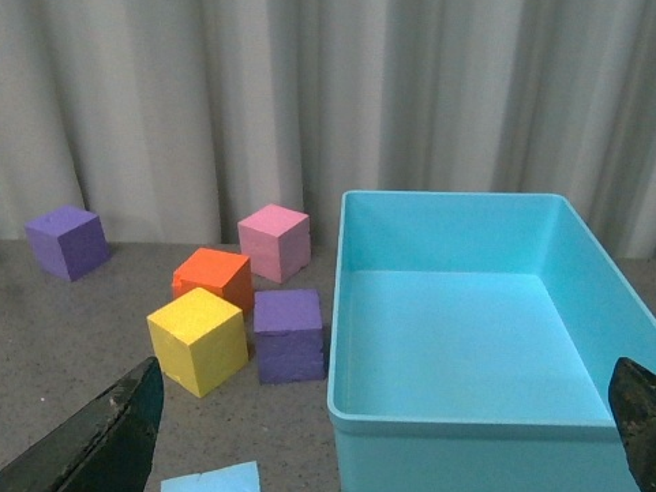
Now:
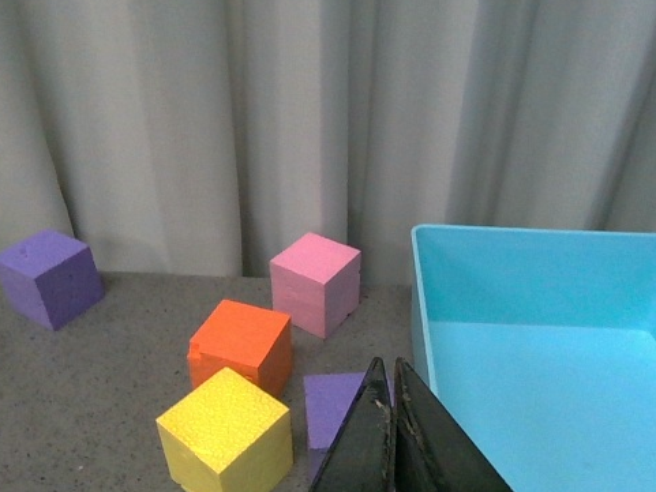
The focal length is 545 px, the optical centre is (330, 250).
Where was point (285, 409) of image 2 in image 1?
[238, 310]
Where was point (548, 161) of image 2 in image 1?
[460, 145]
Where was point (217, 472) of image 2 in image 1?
[188, 344]
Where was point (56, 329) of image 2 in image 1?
[73, 280]
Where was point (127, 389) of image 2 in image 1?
[127, 317]
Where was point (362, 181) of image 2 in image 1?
[314, 165]
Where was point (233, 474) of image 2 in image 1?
[200, 349]
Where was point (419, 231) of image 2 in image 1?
[349, 195]
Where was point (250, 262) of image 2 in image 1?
[227, 234]
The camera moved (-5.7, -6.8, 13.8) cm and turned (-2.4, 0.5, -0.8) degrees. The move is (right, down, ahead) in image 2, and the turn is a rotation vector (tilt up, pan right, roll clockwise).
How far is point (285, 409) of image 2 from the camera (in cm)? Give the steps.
In image 1: (238, 310)
Lens distortion: small
Corrected for the turn = (238, 310) rotated by (2.4, -0.5, 0.8) degrees = (233, 286)
Disparity in y = 286 - 409 = -123 px
Pixels from centre = 286 - 250 = 36 px
Depth = (focal length * move down - pixels from centre * move ahead) / disparity = (545 * (-6.8) - 36 * 13.8) / (-123) = (-3706 - 496.8) / (-123) = -4202.8 / (-123) = 34.2 cm
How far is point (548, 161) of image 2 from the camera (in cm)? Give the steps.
In image 1: (460, 145)
Lens distortion: small
Corrected for the turn = (460, 145) rotated by (2.4, -0.5, 0.8) degrees = (458, 123)
Disparity in x = 458 - 548 = -90 px
Pixels from centre = 458 - 330 = 128 px
Depth = (focal length * move right - pixels from centre * move ahead) / disparity = (545 * (-5.7) - 128 * 13.8) / (-90) = (-3106.5 - 1766.4) / (-90) = -4872.9 / (-90) = 54.1 cm
